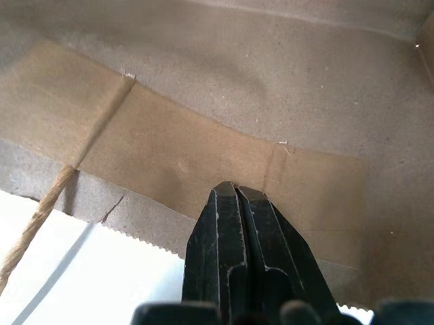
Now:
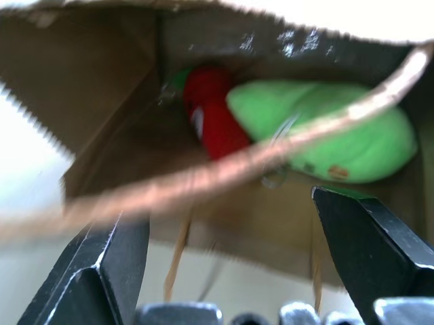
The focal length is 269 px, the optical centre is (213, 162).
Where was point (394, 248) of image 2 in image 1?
on the gripper
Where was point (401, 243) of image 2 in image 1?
on the gripper
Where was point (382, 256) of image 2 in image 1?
on the gripper
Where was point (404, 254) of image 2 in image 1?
on the gripper
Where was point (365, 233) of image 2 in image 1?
on the gripper
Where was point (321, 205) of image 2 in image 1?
on the gripper
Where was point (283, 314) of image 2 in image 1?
on the gripper
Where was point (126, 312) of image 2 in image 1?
on the gripper
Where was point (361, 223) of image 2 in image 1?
on the gripper
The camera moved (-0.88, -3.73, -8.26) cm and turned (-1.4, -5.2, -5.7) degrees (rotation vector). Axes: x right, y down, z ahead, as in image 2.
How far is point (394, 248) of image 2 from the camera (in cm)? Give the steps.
Same point in image 1: it moves with the camera, so can't triangulate
Depth ~ 6.1 cm
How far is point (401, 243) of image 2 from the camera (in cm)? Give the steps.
Same point in image 1: it moves with the camera, so can't triangulate
Depth ~ 6.1 cm
